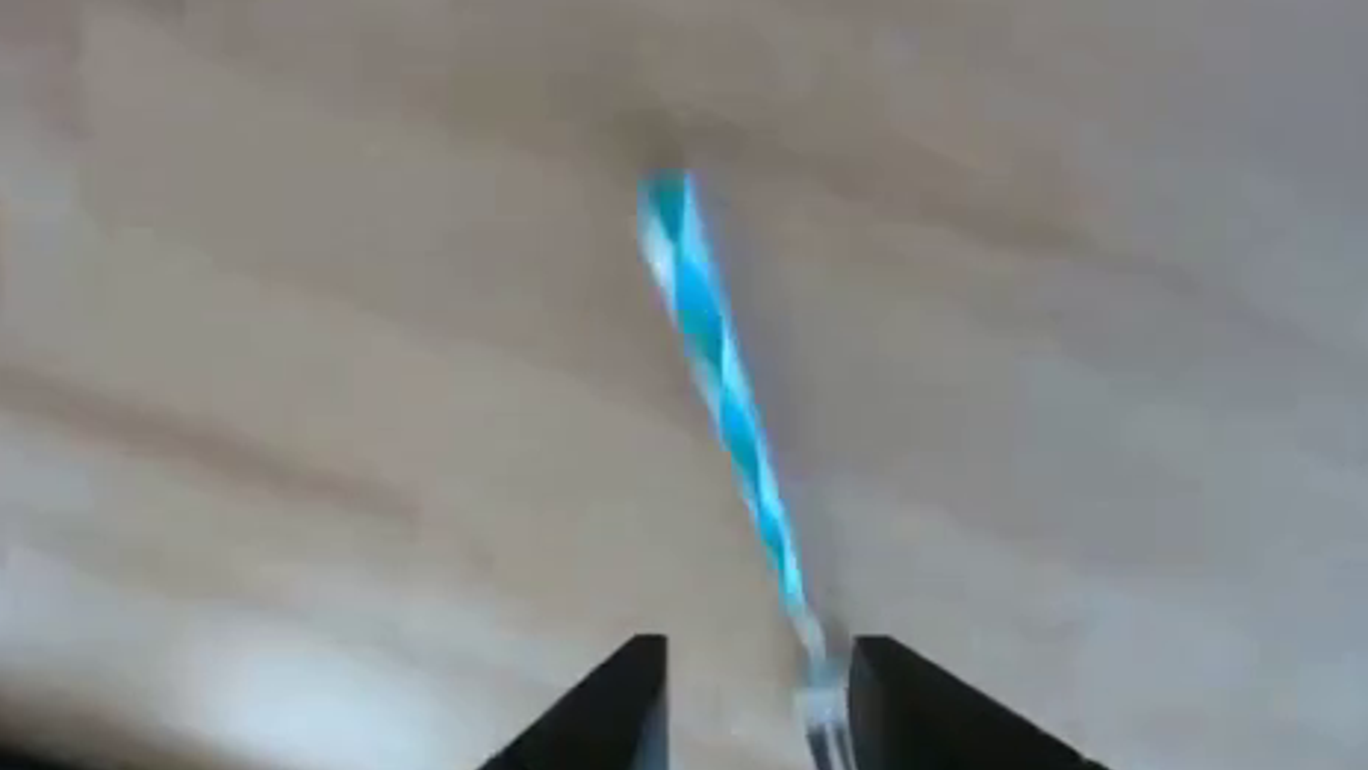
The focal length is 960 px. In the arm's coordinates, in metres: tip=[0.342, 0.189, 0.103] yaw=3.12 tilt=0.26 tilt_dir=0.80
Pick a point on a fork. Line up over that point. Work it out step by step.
Fork: pixel (729, 423)
Going straight down, the gripper lands at: (834, 342)
Gap right in the picture ≈ -0.022 m
Gap up in the picture ≈ -0.018 m
Picture right, in the arm's axes = (cos(yaw), sin(yaw)) = (cos(3.12), sin(3.12)) = (-1.000, 0.022)
Picture up, in the arm's axes = (-sin(yaw), cos(yaw)) = (-0.022, -1.000)
Move = gap right × picture right + gap up × picture up = -0.022 × (-1.000, 0.022) + (-0.018) × (-0.022, -1.000) = (0.022, 0.018) m
Goal = tip + move = (0.342, 0.189) + (0.022, 0.018) = (0.364, 0.207) m
Distance to move = √(0.022² + 0.018²) = 0.028 m
Lined up to begin with (within 0.02 m)? 0.028 ≥ 0.02, so no
